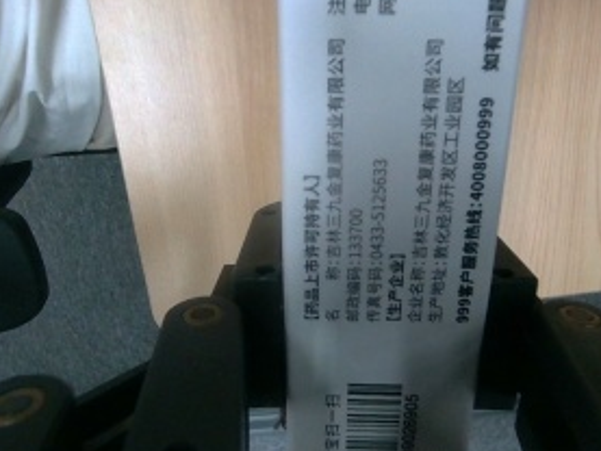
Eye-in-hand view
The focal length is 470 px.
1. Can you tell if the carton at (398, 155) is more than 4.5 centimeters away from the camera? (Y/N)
Y
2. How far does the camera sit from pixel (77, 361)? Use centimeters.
107.8
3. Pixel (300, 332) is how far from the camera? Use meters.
0.073
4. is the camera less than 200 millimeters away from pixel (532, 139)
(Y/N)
N
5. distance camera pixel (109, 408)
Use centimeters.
6.9
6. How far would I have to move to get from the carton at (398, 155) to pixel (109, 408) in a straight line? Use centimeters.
5.4
